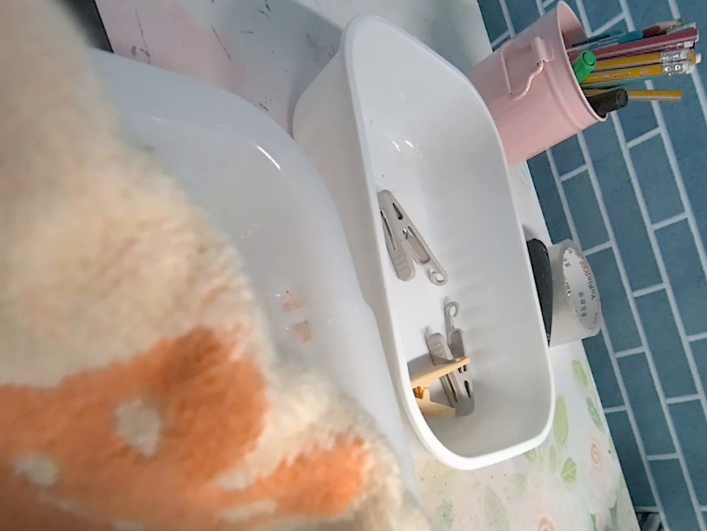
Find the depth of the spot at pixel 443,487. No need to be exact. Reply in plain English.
About 322 mm from the camera.

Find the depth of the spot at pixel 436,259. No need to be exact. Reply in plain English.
About 366 mm from the camera.

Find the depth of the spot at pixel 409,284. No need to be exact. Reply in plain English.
About 350 mm from the camera.

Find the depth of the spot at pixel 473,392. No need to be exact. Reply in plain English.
About 351 mm from the camera.

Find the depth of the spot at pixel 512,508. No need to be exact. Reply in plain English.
About 373 mm from the camera.

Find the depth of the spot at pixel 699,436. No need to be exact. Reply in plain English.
About 543 mm from the camera.

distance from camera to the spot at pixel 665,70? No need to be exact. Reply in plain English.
It's 386 mm away.

